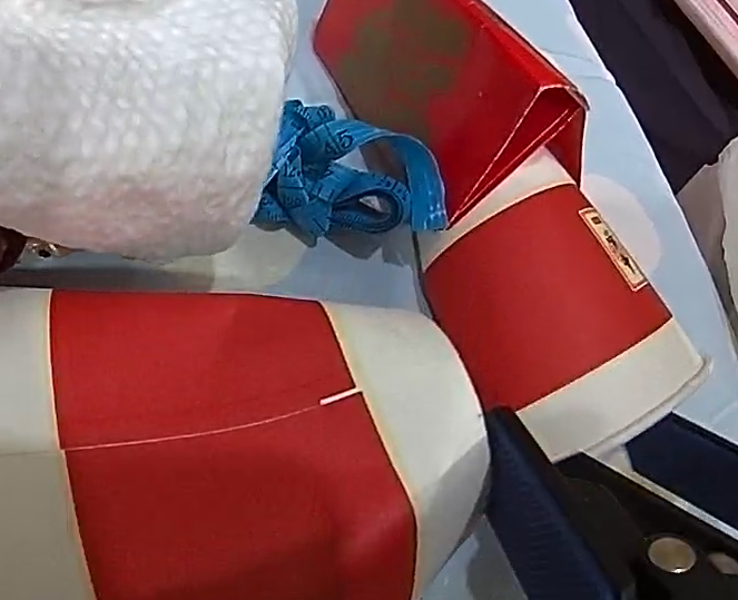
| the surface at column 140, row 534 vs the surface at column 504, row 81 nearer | surface at column 140, row 534 |
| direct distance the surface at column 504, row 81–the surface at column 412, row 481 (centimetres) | 10.6 |
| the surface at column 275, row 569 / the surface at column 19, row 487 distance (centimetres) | 3.7 |
